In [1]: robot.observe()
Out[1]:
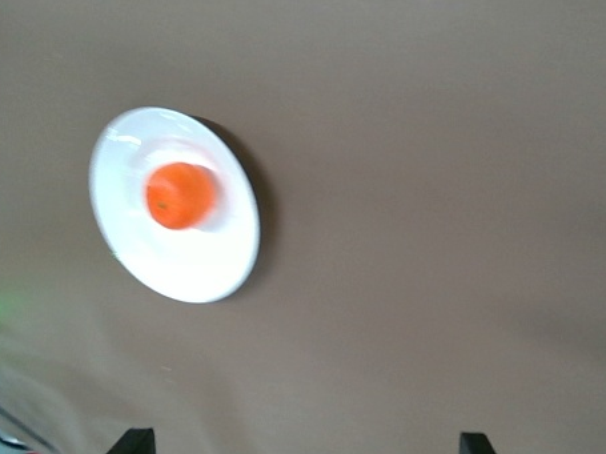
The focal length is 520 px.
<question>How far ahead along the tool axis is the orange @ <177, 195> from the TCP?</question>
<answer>The forward distance from the fingertips along the approach axis to the orange @ <177, 195> is 0.383 m.</answer>
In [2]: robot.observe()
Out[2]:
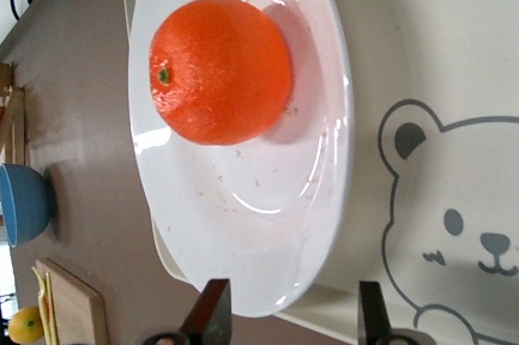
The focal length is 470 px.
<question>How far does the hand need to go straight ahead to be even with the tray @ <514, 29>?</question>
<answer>Only counting the approach direction, the tray @ <514, 29> is forward of the fingertip plane by 0.009 m.</answer>
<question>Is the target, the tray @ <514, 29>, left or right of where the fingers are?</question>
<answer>Measured against the claw, the tray @ <514, 29> lies right.</answer>
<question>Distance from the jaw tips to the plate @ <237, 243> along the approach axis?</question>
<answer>The forward distance from the fingertips along the approach axis to the plate @ <237, 243> is 0.116 m.</answer>
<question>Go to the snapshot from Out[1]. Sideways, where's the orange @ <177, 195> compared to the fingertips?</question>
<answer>Measured sideways from the fingers, the position of the orange @ <177, 195> is 0.160 m left.</answer>
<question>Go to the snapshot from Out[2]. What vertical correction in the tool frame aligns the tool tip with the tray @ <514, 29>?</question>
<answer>To bring the jaws onto the tray @ <514, 29> vertically in the wrist view, the gripper should travel 0.098 m up.</answer>
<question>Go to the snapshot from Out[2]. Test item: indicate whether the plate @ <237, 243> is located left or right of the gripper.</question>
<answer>With respect to the fingers, the plate @ <237, 243> is located on the left.</answer>
